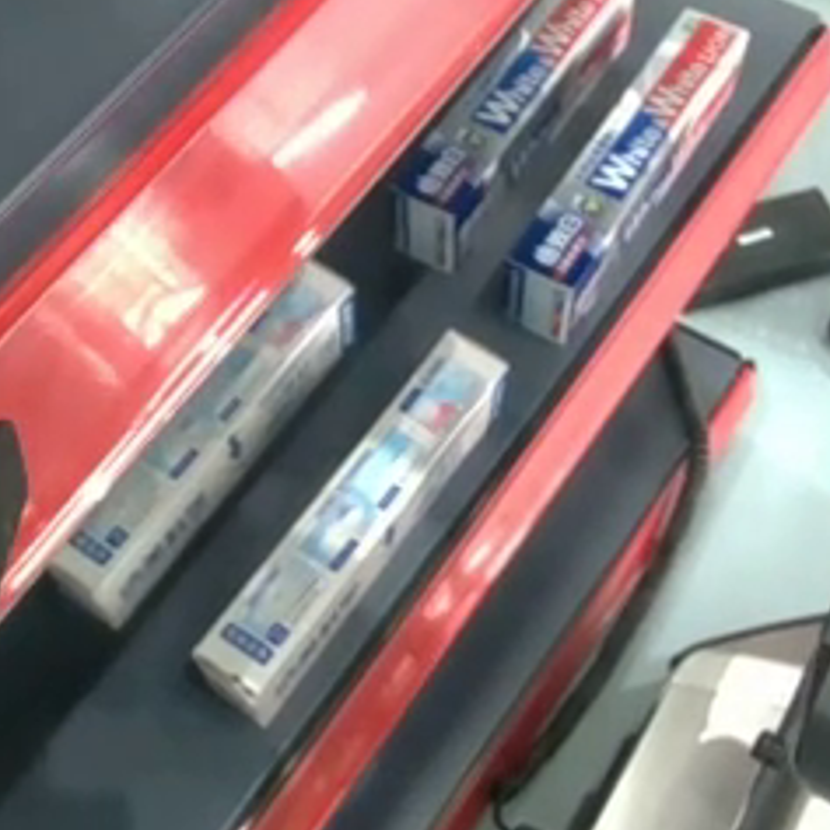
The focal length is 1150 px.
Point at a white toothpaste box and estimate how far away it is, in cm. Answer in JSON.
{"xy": [257, 653], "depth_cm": 56.8}
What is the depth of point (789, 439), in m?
1.222
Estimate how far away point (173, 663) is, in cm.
62.0
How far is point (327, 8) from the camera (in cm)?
22.9
